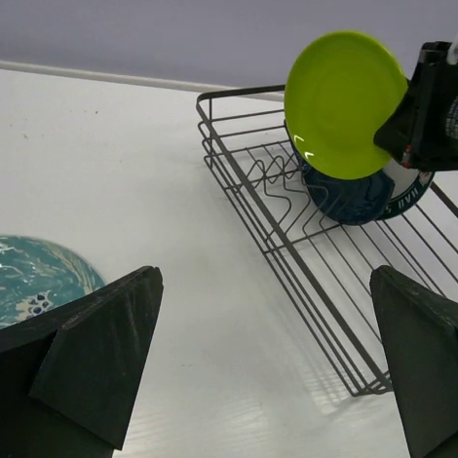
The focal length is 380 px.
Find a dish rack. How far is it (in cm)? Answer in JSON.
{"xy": [323, 260], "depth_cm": 51.1}
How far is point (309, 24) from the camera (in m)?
0.636
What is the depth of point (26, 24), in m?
0.541
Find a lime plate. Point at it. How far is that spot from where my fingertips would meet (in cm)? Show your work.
Where the fingertips would meet: at (266, 271), depth ≈ 14.9 cm
Lime plate: at (347, 85), depth ≈ 39.4 cm
Forward = object depth - fingertip depth = 39.4 - 14.9 = 24.5 cm
Right of the fingertips ≈ 7.4 cm
Down from the fingertips ≈ -16.6 cm
Distance = sqrt(forward^2 + right^2 + down^2) = sqrt(24.5^2 + 7.4^2 + (-16.6)^2) = 30.5 cm
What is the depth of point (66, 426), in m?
0.085
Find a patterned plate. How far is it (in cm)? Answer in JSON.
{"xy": [19, 277], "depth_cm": 37.0}
